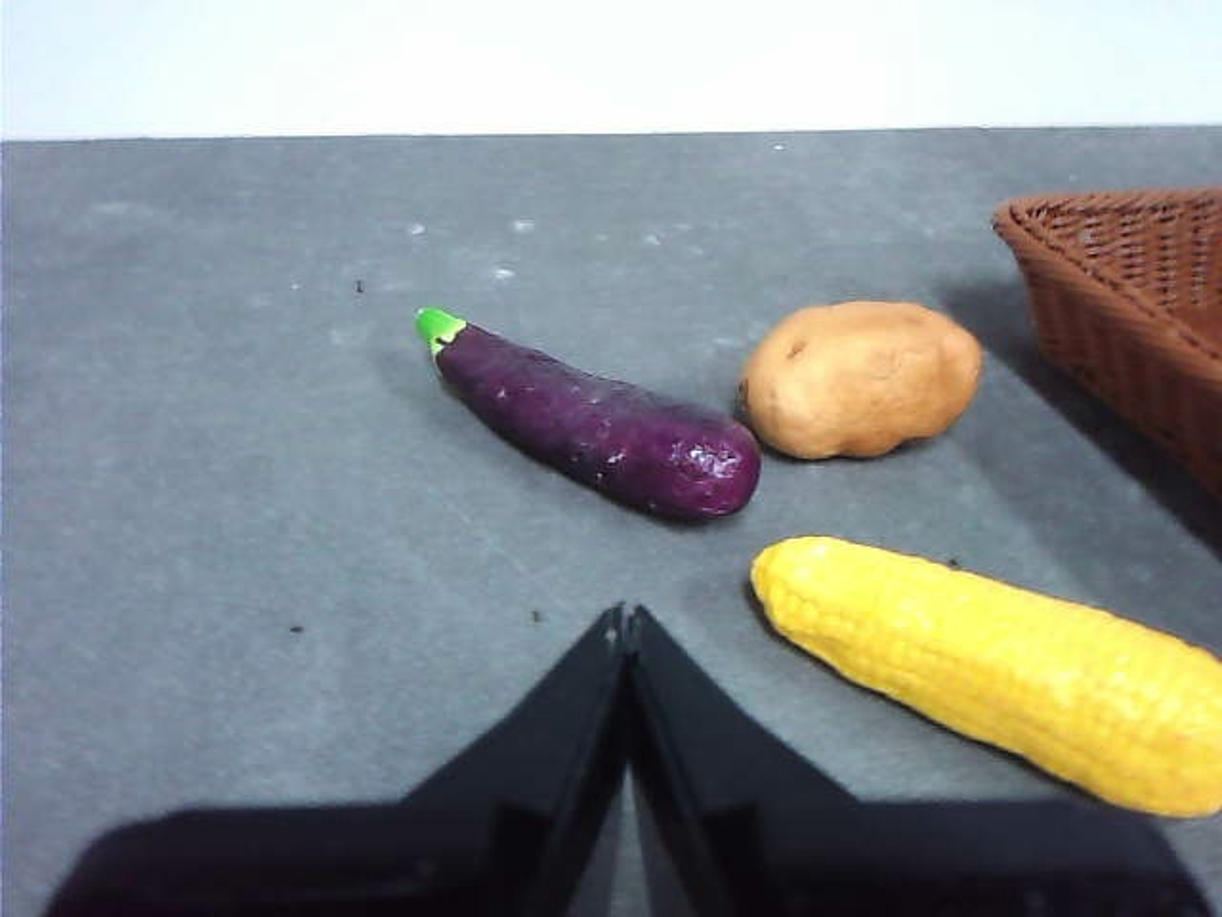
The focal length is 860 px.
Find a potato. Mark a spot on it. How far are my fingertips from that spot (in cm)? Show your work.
Where the fingertips would meet: at (625, 634), depth ≈ 13.3 cm
Potato: at (850, 377), depth ≈ 32.0 cm
Forward = object depth − fingertip depth = 32.0 − 13.3 = 18.7 cm
Right of the fingertips ≈ 8.3 cm
Down from the fingertips ≈ -5.7 cm
Distance = √(forward² + right² + down²) = √(18.7² + 8.3² + (-5.7)²) = 21.2 cm
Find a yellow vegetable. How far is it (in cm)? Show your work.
Position in the image: (1100, 698)
Edge pixels: (969, 734), (1022, 588)
Size in the image = √((1022 − 969)² + (734 − 588)²) = 155 px
Physical size ≈ 4.1 cm
Depth = focal length × physical size ÷ size in the image = 860 × 4.1 ÷ 155 = 22.7 cm
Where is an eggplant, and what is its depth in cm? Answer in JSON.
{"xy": [676, 459], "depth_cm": 28.9}
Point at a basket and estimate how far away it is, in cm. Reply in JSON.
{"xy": [1127, 243], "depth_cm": 43.4}
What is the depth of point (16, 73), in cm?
58.7
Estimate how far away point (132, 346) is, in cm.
39.3
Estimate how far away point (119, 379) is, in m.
0.37
